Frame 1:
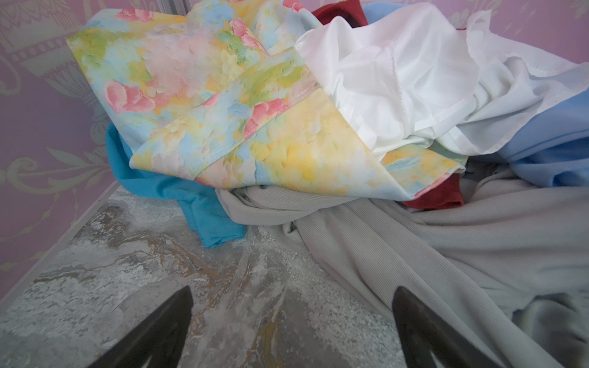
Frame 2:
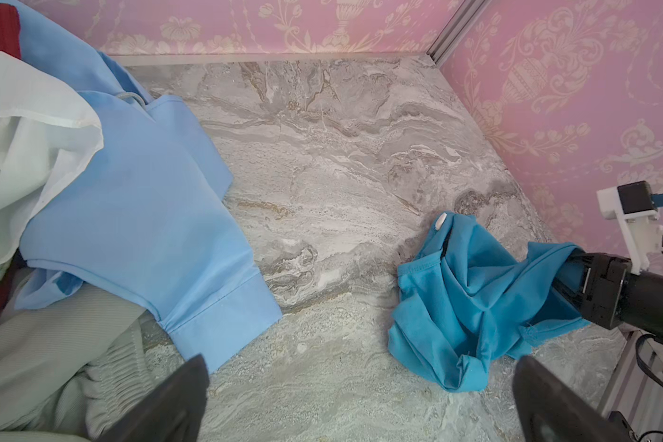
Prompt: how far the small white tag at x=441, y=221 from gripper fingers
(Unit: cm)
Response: 41.1 centimetres.

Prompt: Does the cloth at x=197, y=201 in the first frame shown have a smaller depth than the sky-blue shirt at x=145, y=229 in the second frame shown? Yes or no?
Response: Yes.

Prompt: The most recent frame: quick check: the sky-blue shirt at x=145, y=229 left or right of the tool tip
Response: Left.

